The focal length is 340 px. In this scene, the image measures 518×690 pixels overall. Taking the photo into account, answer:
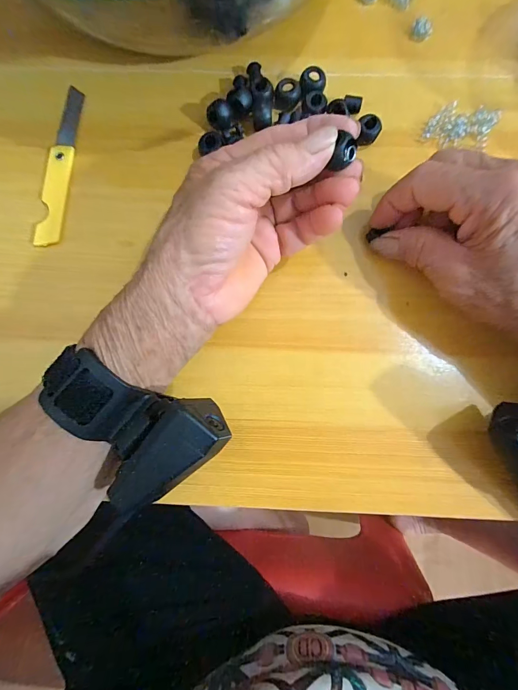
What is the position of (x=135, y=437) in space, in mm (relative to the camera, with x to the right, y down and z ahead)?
(-67, 50, 184)

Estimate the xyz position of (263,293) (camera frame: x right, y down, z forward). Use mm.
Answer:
(3, -34, 229)

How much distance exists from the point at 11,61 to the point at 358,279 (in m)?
0.301

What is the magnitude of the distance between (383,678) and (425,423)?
187mm

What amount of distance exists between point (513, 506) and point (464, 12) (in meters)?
0.338

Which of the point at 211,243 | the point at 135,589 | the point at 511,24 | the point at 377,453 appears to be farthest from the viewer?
the point at 135,589

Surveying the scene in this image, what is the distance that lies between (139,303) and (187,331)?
27 mm

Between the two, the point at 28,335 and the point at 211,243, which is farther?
the point at 28,335

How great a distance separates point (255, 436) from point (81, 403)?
0.108 metres

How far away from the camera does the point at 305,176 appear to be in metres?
0.164

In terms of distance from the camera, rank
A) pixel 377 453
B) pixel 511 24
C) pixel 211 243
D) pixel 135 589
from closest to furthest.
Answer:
pixel 211 243, pixel 377 453, pixel 511 24, pixel 135 589

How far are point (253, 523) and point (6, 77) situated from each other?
558 mm

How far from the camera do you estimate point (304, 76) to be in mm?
231

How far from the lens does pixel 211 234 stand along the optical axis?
6.13 inches

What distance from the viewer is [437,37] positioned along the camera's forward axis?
9.50 inches

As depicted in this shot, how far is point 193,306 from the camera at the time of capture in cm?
16.9

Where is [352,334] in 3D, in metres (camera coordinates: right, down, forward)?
(0.062, -0.007, 0.224)

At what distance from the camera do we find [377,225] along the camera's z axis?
0.708ft

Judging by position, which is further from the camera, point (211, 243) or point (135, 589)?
point (135, 589)

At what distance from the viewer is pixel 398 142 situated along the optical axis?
0.775 ft

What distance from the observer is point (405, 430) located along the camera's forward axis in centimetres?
21.8

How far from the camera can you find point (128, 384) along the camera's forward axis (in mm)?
172

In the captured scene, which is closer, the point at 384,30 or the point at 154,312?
the point at 154,312
